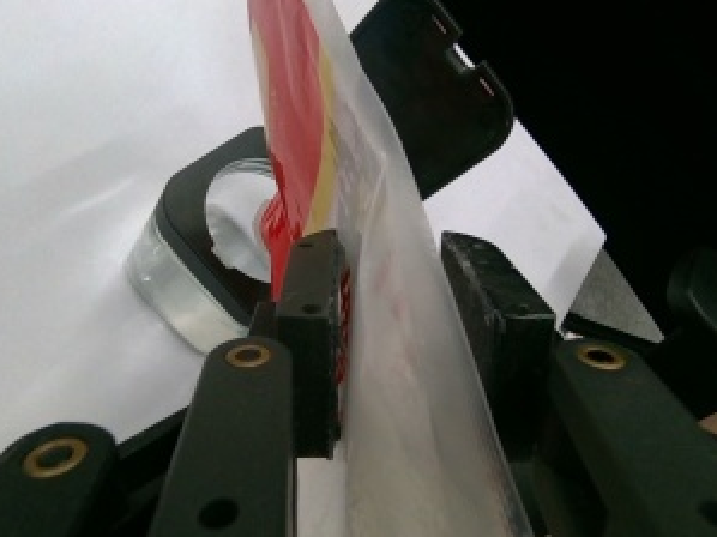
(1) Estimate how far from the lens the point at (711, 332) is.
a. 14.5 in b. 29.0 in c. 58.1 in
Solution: a
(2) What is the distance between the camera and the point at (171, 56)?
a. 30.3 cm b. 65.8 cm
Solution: a
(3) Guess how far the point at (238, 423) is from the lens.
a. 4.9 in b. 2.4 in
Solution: b
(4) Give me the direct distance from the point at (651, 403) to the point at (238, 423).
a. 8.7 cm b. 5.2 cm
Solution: b
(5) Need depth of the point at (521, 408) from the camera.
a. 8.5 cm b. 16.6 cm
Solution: a
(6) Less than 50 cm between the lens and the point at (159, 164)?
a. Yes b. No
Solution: a
